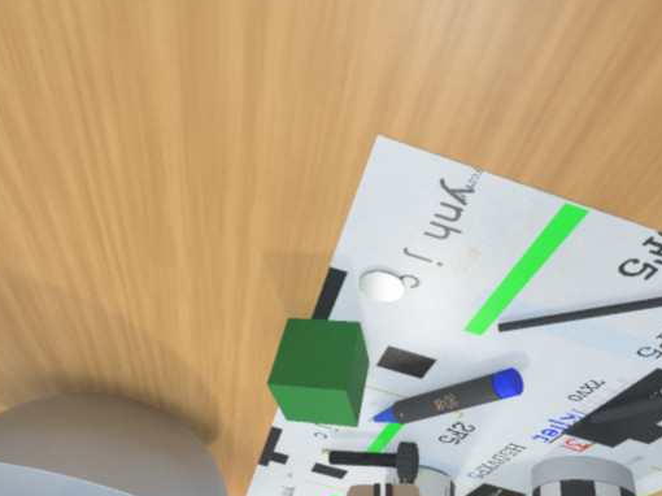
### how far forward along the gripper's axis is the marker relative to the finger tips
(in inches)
Projected onto the approach axis, the distance from the fingertips to the marker comes to 4.6 inches.

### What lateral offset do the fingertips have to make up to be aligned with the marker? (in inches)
Laterally, the marker lies away from the gripper tips by 1.6 inches to the right.

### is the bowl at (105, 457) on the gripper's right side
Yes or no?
no

